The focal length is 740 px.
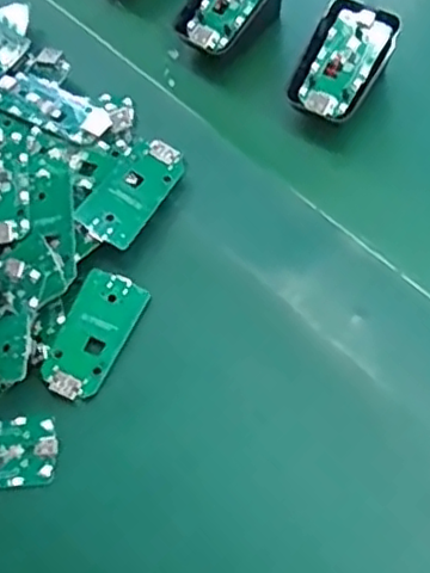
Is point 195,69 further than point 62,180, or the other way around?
point 195,69

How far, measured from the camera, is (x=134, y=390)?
1.159 feet

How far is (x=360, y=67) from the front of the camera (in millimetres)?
398

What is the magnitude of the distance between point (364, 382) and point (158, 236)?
12.8cm

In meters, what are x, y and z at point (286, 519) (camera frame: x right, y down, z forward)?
(0.032, 0.104, 0.328)

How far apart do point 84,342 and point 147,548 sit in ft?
0.33

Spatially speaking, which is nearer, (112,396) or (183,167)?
(112,396)

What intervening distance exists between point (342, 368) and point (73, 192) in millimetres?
160

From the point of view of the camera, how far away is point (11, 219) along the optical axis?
1.226ft

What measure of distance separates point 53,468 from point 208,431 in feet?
0.23

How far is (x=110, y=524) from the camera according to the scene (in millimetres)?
329

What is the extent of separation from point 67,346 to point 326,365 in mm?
123

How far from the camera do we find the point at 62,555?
0.32 m

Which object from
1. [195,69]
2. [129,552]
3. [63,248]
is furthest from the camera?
[195,69]

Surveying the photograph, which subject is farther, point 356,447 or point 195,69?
point 195,69

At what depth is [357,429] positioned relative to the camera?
33.4 centimetres

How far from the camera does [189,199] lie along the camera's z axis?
39.0cm

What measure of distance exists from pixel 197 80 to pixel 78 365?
0.19m

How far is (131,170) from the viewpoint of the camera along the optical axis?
1.275ft

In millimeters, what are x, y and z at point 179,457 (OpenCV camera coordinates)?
(-16, 79, 342)

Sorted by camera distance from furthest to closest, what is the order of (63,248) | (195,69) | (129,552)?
(195,69)
(63,248)
(129,552)

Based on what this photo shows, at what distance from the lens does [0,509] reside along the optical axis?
1.099 feet

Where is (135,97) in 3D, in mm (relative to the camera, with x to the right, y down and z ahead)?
(-45, -108, 426)
